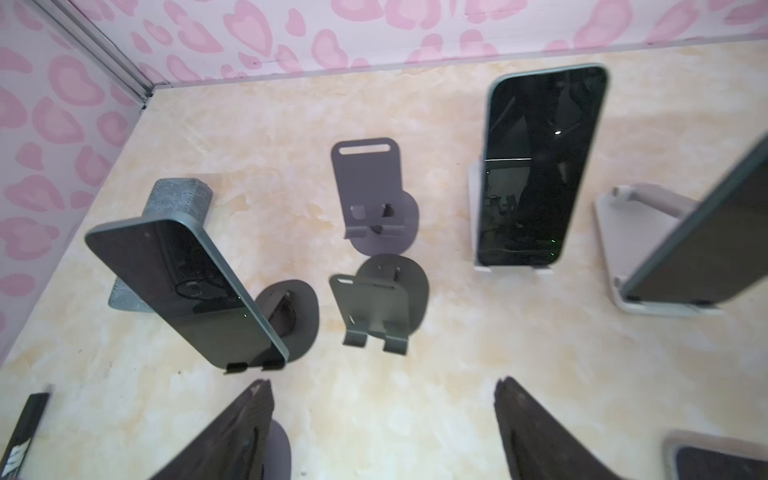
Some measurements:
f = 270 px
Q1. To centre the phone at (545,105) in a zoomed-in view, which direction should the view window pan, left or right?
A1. right

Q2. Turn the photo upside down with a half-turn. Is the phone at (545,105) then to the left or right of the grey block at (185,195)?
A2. left

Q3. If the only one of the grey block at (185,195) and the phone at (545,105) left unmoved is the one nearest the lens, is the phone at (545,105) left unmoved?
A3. yes

